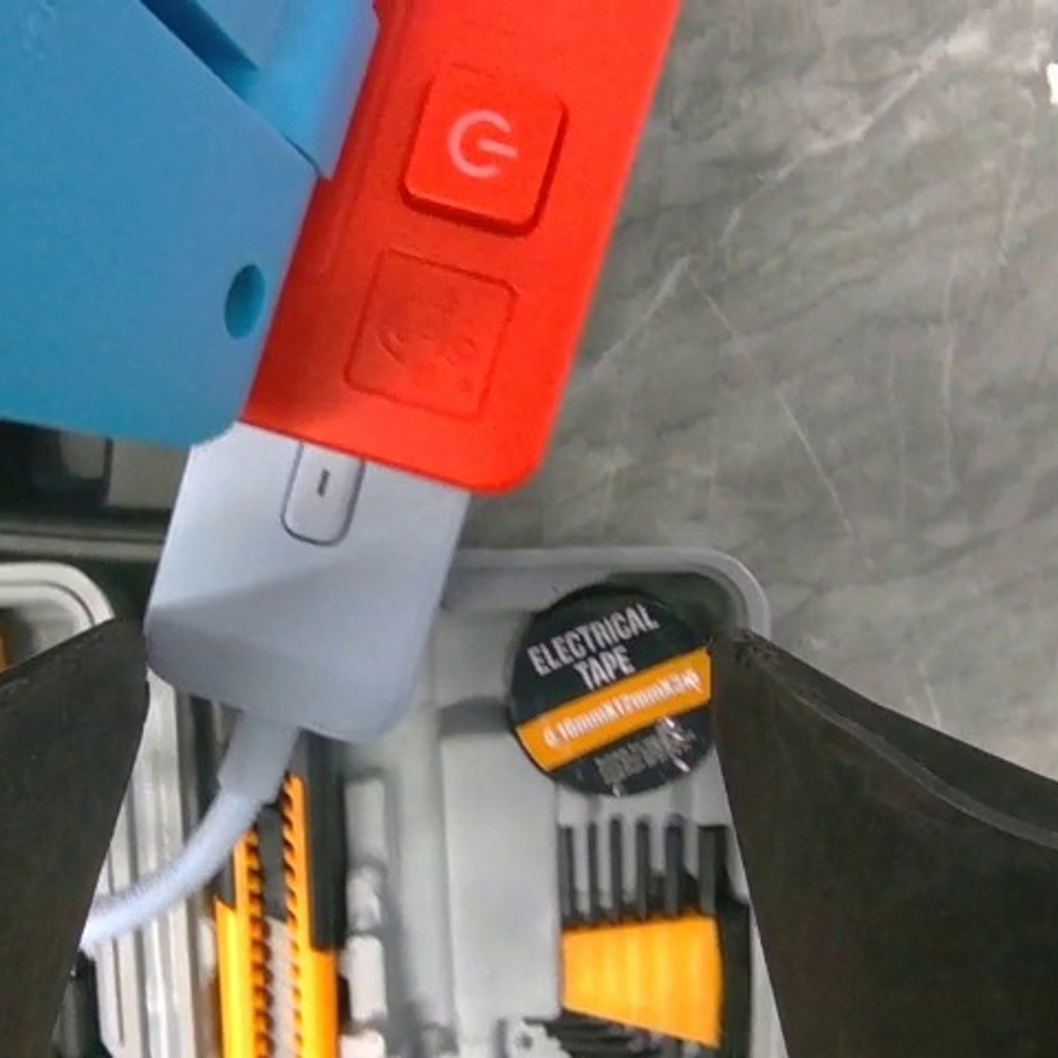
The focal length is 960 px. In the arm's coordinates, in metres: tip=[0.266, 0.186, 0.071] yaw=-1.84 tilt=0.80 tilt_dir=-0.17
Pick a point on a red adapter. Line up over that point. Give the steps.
Red adapter: pixel (433, 241)
Spot straight below the gripper: (423, 644)
Error right in the picture ≈ 0.009 m
Error up in the picture ≈ 0.050 m
Picture right, in the arm's axes = (cos(yaw), sin(yaw)) = (cos(-1.84), sin(-1.84)) = (-0.266, -0.964)
Picture up, in the arm's axes = (-sin(yaw), cos(yaw)) = (0.964, -0.266)
Move = error right × picture right + error up × picture up = 0.009 × (-0.266, -0.964) + 0.050 × (0.964, -0.266) = (0.046, -0.022) m
Goal = tip + move = (0.266, 0.186) + (0.046, -0.022) = (0.312, 0.164) m
Length of the move = √(0.046² + (-0.022)²) = 0.051 m
Lined up before the move (within 0.02 m)? 0.051 ≥ 0.02, so no
